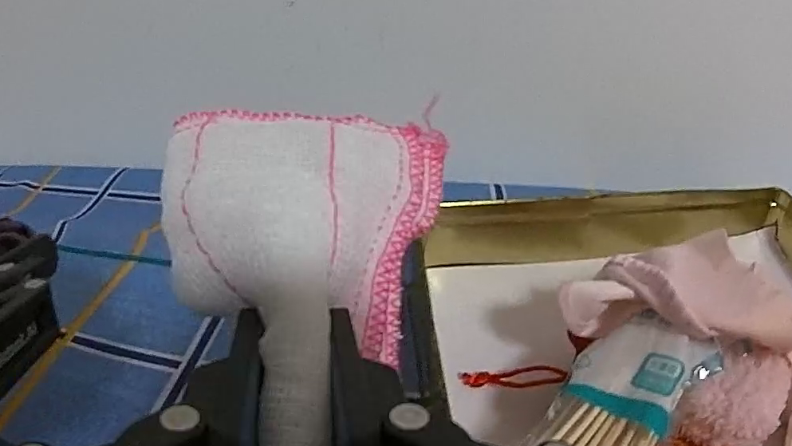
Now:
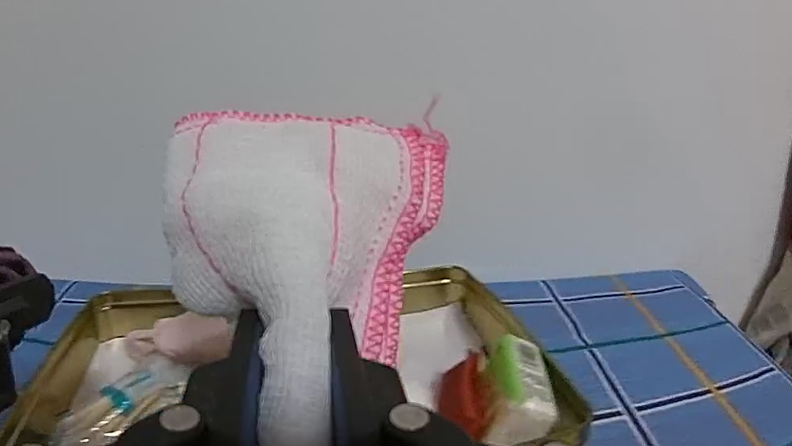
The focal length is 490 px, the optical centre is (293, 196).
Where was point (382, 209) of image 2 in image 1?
moved
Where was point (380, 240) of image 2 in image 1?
moved
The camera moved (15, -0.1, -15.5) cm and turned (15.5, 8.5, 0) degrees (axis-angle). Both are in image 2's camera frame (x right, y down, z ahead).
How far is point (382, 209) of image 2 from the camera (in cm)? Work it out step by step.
In image 1: it moved, so can't triangulate
Depth by eye ~ 13.6 cm
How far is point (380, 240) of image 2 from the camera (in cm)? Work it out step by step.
In image 1: it moved, so can't triangulate
Depth by eye ~ 13.3 cm
